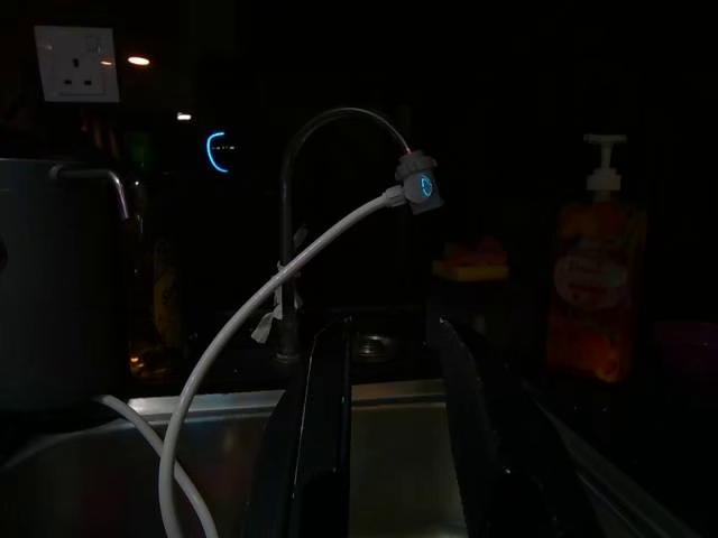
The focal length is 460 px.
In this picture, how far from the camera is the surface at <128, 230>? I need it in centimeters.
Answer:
around 46.2 cm
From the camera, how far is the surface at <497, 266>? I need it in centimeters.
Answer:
around 53.5 cm
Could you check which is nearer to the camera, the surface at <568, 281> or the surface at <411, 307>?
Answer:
the surface at <568, 281>
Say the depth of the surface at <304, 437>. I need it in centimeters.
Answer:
around 7.0 cm
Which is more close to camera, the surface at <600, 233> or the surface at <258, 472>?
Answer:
the surface at <258, 472>
